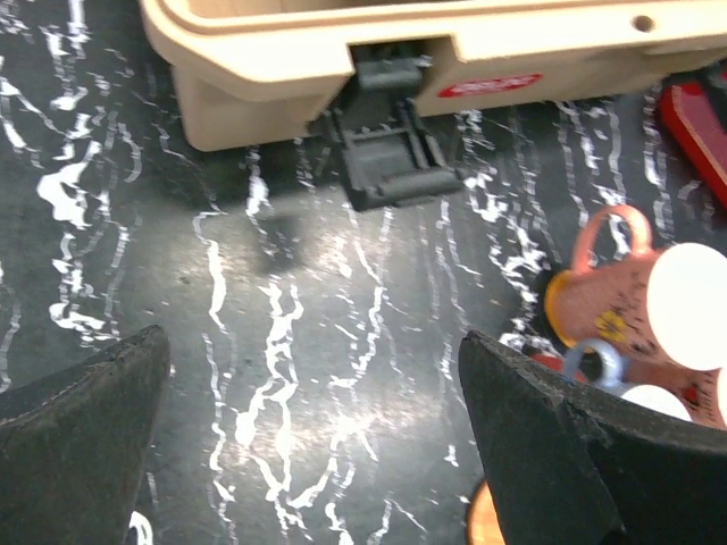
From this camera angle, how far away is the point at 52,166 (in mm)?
298

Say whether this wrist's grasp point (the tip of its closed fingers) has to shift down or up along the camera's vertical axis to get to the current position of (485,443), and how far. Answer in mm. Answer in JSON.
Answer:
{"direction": "down", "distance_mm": 25}

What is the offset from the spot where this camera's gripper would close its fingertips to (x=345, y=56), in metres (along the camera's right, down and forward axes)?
(0.009, -0.101, 0.038)

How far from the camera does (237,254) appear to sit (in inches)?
13.21

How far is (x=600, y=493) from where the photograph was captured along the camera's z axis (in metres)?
0.078

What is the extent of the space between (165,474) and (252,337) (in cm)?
10.4

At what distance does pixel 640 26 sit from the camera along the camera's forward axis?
24.8cm

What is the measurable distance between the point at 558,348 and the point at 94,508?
39.3cm

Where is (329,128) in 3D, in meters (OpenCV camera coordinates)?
(-0.016, -0.066, 0.227)

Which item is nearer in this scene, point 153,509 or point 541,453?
point 541,453

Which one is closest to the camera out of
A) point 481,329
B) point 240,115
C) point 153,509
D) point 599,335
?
point 240,115

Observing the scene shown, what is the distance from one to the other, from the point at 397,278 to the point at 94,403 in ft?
0.965

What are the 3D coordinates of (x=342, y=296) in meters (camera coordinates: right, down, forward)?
(-0.016, 0.018, 0.360)

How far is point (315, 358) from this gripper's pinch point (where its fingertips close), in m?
0.205

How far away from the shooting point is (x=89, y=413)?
0.092 m

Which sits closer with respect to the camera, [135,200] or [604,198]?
[135,200]

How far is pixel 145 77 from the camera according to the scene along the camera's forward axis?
0.324 meters

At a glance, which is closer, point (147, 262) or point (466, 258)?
point (147, 262)

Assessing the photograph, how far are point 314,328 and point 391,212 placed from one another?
0.107 m

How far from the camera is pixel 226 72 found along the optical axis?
17.2 centimetres

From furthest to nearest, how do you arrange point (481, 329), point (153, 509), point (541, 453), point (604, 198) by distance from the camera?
point (604, 198)
point (481, 329)
point (153, 509)
point (541, 453)

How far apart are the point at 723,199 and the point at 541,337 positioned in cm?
24.6

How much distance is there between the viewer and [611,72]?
366mm

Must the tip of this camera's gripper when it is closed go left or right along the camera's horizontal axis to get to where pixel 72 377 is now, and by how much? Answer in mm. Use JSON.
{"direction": "left", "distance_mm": 45}

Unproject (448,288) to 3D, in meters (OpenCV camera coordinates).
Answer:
(0.065, 0.013, 0.391)

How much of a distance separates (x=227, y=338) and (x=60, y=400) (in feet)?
0.815

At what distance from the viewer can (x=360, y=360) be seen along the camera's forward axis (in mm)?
360
